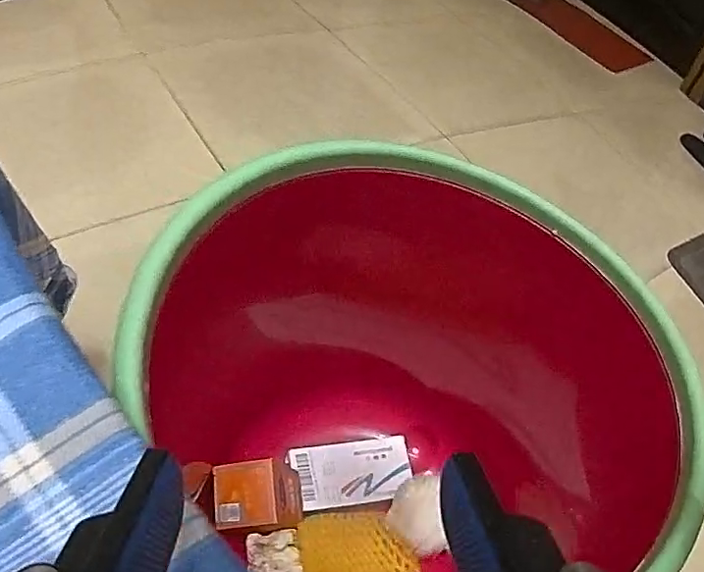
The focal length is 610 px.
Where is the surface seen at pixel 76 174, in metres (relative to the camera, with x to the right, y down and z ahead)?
(-0.487, -0.203, 0.981)

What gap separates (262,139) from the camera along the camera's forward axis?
114.3 centimetres

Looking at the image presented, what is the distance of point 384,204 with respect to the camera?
0.307 meters

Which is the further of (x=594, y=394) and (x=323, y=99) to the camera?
(x=323, y=99)

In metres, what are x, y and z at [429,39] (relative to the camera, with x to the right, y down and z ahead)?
(0.224, -0.697, 1.599)

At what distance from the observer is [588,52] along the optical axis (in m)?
1.892

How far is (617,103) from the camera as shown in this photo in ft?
5.490

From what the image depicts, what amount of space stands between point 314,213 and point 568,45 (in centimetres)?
192.8

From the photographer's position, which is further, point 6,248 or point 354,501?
point 354,501

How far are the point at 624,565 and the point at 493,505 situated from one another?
0.516 ft

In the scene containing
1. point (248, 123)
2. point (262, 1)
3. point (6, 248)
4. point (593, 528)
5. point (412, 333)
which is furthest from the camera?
point (262, 1)

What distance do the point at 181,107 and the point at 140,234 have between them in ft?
1.201

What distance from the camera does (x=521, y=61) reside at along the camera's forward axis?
1.666 metres

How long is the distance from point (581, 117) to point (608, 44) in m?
0.740

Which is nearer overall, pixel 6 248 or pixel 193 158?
pixel 6 248

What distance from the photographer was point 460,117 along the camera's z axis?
1363mm

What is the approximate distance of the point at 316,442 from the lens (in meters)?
0.436

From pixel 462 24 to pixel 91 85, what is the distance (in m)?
1.142

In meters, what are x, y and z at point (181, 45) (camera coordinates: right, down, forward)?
(-0.397, -0.574, 1.310)

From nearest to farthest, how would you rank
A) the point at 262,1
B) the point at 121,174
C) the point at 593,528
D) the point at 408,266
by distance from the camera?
the point at 593,528, the point at 408,266, the point at 121,174, the point at 262,1

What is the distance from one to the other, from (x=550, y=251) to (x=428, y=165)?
0.077m

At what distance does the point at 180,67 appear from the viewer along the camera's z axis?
1.252 meters

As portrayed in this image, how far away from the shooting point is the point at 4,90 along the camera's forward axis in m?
1.090
